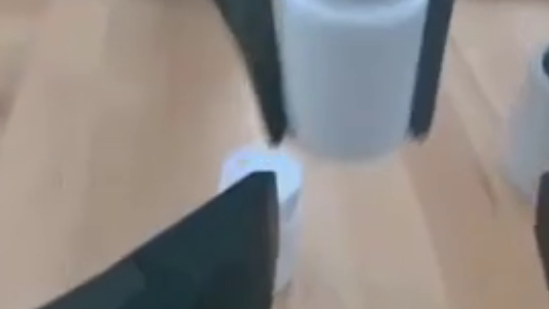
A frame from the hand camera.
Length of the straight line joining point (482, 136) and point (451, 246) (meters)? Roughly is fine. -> 0.10 meters
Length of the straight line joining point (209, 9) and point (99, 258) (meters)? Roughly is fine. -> 0.24 meters
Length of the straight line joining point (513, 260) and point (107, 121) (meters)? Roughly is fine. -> 0.25 meters
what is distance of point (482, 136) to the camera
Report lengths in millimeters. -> 438 millimeters
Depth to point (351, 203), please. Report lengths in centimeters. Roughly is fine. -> 38 centimeters
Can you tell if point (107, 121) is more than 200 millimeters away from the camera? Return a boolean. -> true
